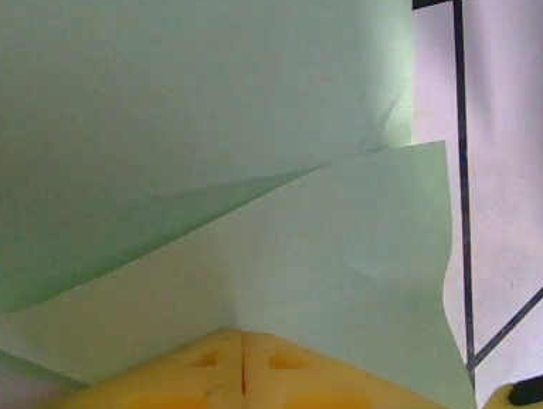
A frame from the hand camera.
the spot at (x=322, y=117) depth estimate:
10cm.
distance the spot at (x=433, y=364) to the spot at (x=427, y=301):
2cm.
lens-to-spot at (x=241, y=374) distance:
8cm.
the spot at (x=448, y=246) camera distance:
14cm.
